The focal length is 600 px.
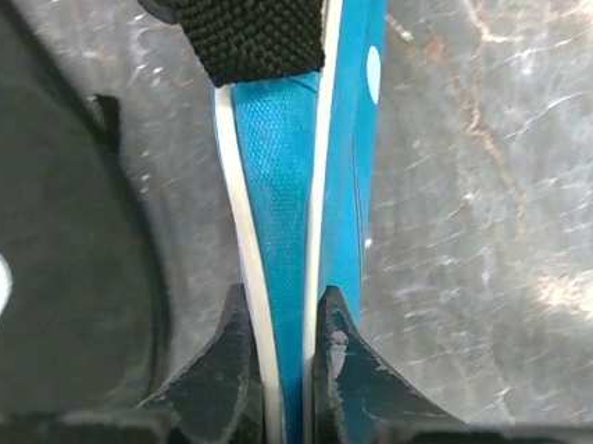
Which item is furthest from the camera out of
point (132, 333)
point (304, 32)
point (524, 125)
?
point (132, 333)

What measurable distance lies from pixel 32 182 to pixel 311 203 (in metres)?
0.265

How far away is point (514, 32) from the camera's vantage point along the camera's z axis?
300mm

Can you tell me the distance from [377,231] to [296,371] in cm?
23.2

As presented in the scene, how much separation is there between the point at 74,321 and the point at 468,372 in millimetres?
218

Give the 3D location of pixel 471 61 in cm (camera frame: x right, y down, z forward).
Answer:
(8.9, -8.2, 30.6)

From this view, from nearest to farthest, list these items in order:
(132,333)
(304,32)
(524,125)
(304,32) → (524,125) → (132,333)

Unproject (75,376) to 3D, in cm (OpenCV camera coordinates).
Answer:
(-12.3, 8.6, 33.4)

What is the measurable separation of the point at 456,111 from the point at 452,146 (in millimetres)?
18

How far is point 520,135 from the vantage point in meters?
0.305

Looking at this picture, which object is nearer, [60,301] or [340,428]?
[340,428]

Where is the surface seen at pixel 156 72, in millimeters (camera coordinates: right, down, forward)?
(-79, -84, 339)

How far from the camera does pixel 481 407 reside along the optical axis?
32.3 cm

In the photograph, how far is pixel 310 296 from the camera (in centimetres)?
11.4

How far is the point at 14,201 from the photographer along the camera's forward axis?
13.19 inches

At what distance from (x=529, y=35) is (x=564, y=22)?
17 millimetres

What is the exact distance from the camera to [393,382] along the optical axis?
3.43 inches

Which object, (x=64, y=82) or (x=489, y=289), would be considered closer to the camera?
(x=489, y=289)

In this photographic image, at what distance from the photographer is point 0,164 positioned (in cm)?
33.5

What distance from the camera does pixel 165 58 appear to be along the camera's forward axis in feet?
1.106

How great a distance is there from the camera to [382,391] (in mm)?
82

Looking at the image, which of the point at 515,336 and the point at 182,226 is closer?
the point at 515,336

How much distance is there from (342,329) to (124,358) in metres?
0.252
